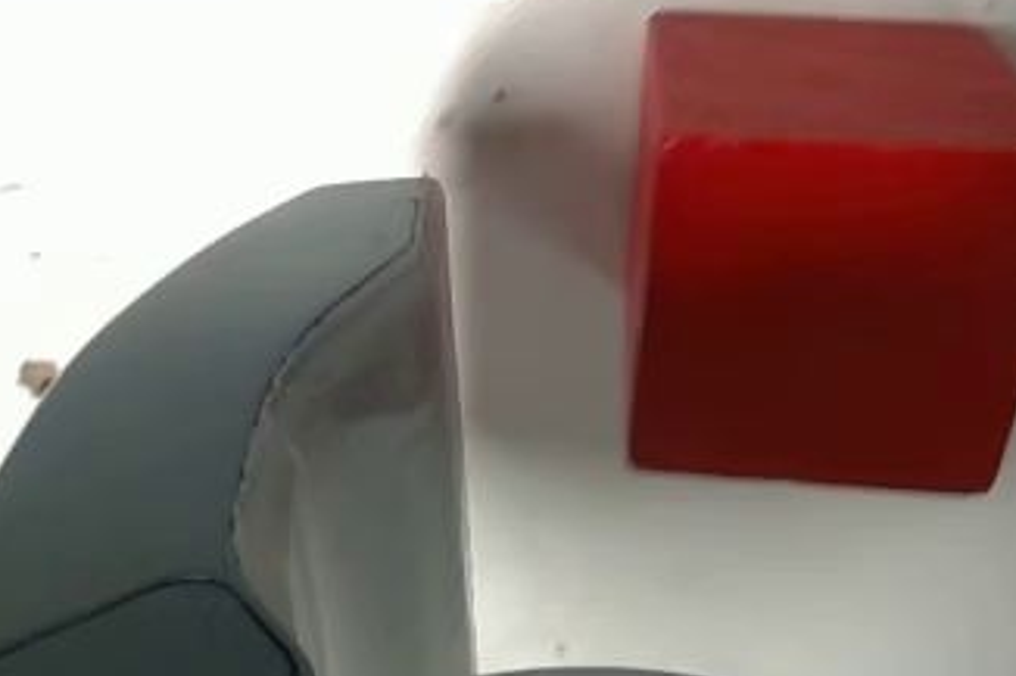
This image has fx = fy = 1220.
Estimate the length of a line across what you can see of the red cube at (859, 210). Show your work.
True span ≈ 5.3 cm
Edge pixels: (845, 484), (869, 24)
Span in the image = sqrt((869 - 845)^2 + (484 - 24)^2) = 461 px
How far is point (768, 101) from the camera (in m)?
0.122
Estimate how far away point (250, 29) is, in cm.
15.7
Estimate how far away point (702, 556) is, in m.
0.190
